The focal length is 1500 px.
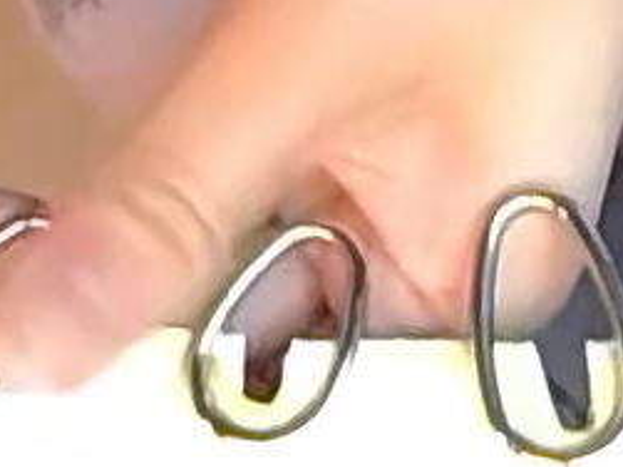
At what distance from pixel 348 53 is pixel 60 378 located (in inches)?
1.93

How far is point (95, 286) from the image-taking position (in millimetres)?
171

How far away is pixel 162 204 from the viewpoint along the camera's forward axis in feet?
0.570

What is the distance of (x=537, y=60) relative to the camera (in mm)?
178

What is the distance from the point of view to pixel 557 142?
18.2 cm

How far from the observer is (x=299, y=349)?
183 mm

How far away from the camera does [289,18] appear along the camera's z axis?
173 millimetres

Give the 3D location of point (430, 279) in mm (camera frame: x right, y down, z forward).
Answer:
(15, 6, 189)

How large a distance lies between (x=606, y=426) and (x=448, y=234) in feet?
0.101

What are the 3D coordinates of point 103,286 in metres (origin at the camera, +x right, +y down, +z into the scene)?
(-0.023, 0.006, 0.171)

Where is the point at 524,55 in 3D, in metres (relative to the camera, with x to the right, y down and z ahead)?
(0.026, -0.021, 0.178)

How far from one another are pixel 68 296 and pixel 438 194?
4.7 centimetres

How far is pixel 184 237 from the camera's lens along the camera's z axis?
175 mm

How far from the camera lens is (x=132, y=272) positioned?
0.566ft

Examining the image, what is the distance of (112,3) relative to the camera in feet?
1.330
